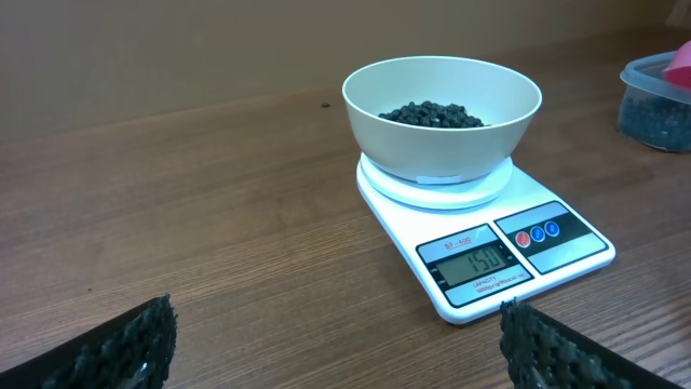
> Looking at a transparency of this image from the side where it reads correctly, is the scale at (495, 242) to the right or left?
right
> Hit the display from its left side, as seen in the image: would it move toward the picture's middle?
no
> If only the right half of the picture were kept, would the display be cropped out?
no
